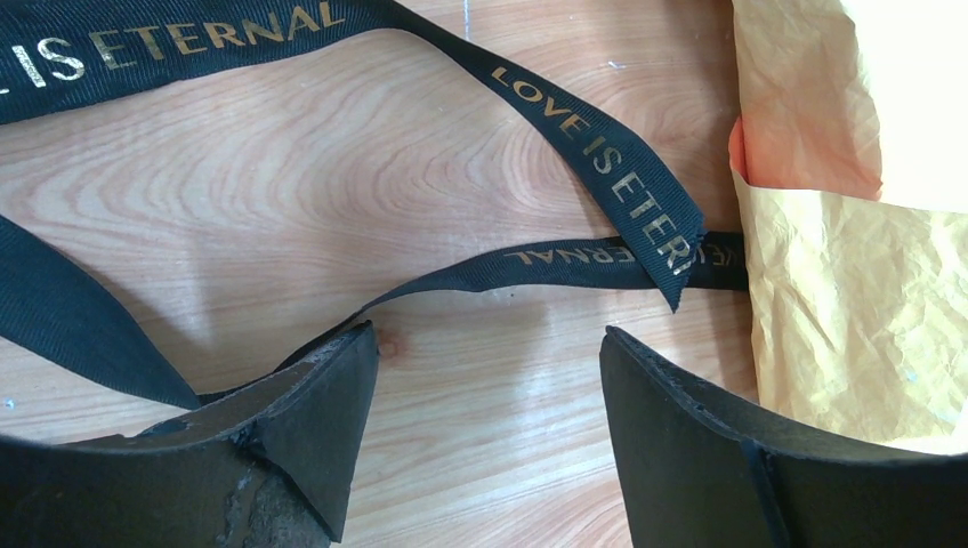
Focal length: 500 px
Q1. In a straight line, how far is the black strap at pixel column 98, row 51 from the fingertips?
A1. about 0.125 m

Q2. From the jaws, how far left or right is the paper at pixel column 848, row 134?
A2. right by 0.103 m

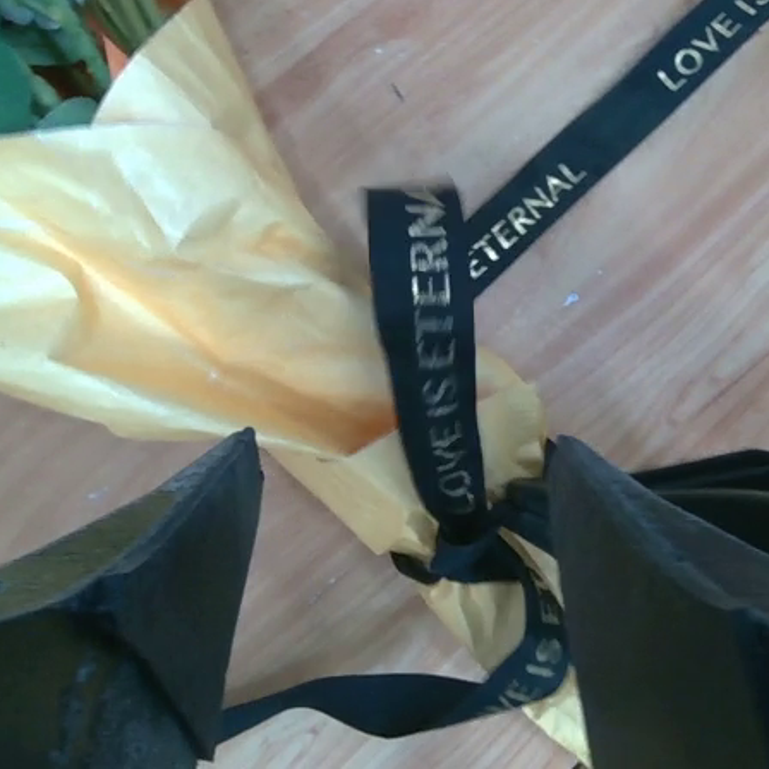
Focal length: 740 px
Q3. In a straight line, how far is the black printed strap at pixel column 613, row 126 from the fingertips?
A3. about 0.196 m

Q4. From the jaws, how far left or right is the paper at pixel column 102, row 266?
A4. left by 0.079 m

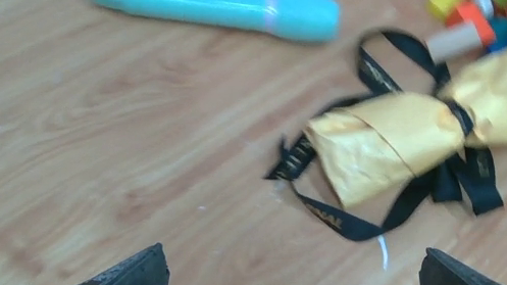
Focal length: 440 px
Q5. In a straight line, how far is the black strap at pixel column 465, row 172 from the fingertips?
A5. about 0.293 m

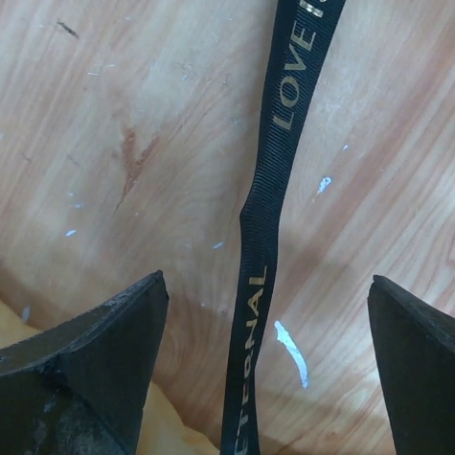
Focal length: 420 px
Q6. In a straight line, how far is the black strap from the fingertips?
A6. about 0.076 m

